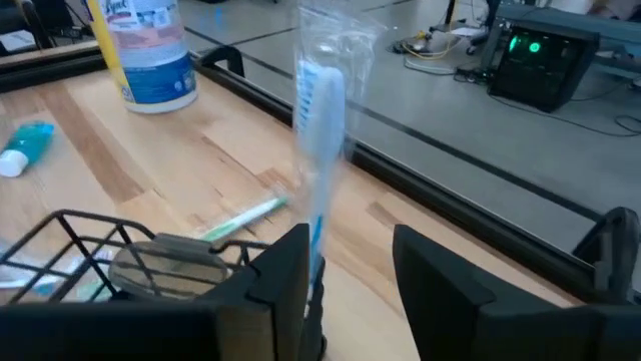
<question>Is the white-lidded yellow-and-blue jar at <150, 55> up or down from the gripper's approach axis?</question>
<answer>up</answer>
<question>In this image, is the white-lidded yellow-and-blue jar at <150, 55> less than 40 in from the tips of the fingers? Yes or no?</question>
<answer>yes</answer>
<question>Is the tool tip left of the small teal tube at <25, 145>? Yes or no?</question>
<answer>no</answer>
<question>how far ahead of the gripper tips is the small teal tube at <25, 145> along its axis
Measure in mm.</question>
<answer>266 mm</answer>
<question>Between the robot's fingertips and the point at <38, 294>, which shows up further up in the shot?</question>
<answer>the robot's fingertips</answer>
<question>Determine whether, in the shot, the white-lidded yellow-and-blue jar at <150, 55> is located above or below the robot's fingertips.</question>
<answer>above</answer>
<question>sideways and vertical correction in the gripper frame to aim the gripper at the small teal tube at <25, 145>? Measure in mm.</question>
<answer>left: 350 mm and down: 36 mm</answer>
